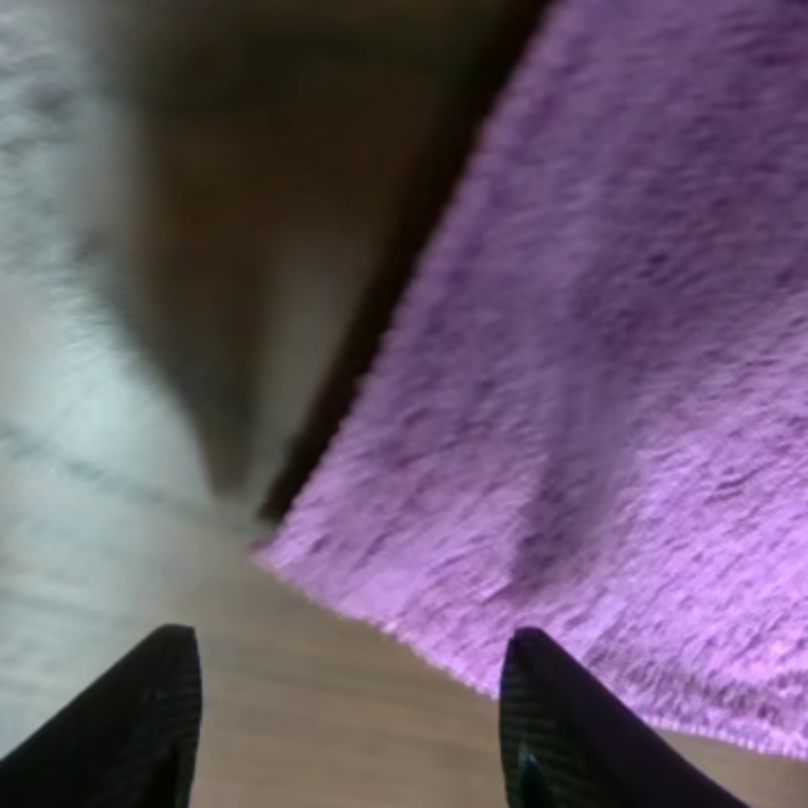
### how far away is the purple cloth seen at 694,450 from the camera in this shot
Report lengths in mm. Use a full sentence.
By my estimate, the purple cloth seen at 694,450 is 112 mm from the camera.

### Tool frame: the purple cloth seen at 694,450's up/down offset from the tool axis? Report lengths in mm. Use a full sentence.
Viewed through the wrist-mounted camera, the purple cloth seen at 694,450 is displaced vertically from the gripper's boresight by 17 mm up.

### How far left or right of the fingertips is the purple cloth seen at 694,450? Report lengths in mm. Use a full sentence.
For the fingers to line up with the purple cloth seen at 694,450, the hand should shift 55 mm right.

